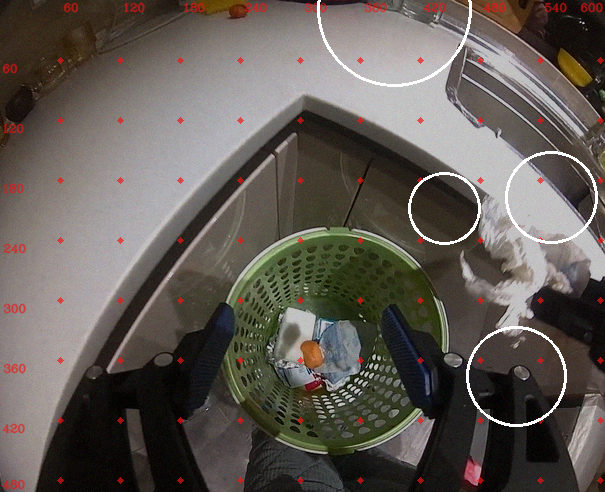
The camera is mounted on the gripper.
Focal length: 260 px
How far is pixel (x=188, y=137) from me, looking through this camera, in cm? about 16.0 cm
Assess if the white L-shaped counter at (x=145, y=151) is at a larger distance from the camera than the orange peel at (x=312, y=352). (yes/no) no
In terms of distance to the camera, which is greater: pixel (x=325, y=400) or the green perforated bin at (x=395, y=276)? pixel (x=325, y=400)
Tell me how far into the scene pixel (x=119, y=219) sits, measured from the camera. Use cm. about 13.2 cm
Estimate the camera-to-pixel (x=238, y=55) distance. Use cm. about 21.9 cm
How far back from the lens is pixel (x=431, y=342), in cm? about 8.2 cm
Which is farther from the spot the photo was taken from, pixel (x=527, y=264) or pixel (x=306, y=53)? pixel (x=306, y=53)
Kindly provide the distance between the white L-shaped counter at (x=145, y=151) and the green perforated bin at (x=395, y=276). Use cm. about 31.9 cm
